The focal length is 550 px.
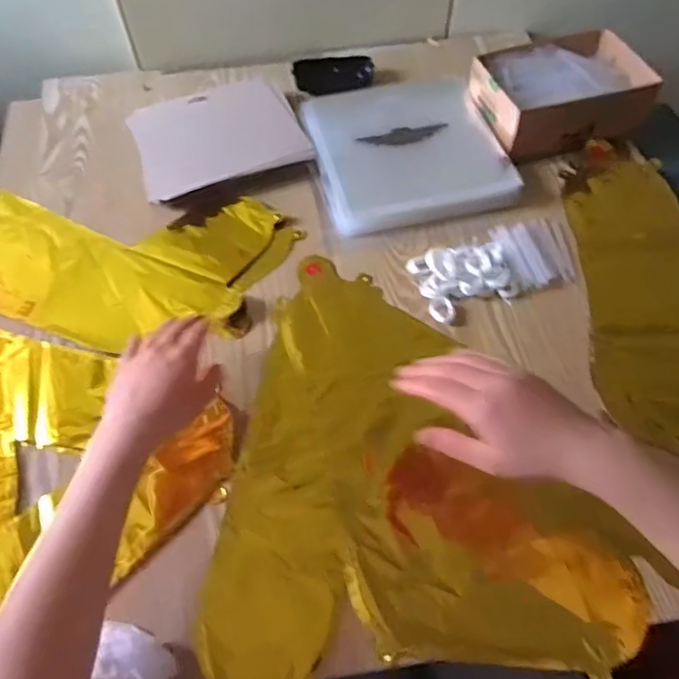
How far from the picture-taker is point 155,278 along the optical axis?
0.603 meters

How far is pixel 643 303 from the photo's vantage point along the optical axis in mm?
679

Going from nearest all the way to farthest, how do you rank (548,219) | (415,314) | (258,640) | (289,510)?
(258,640)
(289,510)
(415,314)
(548,219)

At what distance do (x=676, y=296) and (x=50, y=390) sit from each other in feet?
2.263

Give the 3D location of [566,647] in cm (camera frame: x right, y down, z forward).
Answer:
(16.9, 23.0, 40.9)

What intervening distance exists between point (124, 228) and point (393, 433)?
0.400 metres

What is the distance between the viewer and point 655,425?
1.677 ft

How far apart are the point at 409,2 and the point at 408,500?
0.754m

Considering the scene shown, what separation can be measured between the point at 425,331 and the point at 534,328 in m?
0.112

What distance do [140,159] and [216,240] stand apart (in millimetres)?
183

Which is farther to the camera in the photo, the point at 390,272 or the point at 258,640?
the point at 390,272

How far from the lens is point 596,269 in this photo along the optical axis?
27.92 inches

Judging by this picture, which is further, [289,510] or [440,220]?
[440,220]

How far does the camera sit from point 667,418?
1.687 ft

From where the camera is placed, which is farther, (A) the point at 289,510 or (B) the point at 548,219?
(B) the point at 548,219

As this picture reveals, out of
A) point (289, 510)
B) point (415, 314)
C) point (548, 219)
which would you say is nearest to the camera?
point (289, 510)

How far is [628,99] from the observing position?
693mm

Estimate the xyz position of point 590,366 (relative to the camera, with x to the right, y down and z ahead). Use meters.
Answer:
(0.244, 0.027, 0.549)

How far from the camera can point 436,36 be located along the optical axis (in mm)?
878

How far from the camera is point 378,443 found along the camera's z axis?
49.7cm

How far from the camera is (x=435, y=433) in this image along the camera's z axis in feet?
1.292

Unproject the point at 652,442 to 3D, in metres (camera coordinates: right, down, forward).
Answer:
(0.280, 0.093, 0.504)

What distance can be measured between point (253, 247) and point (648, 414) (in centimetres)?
42.9
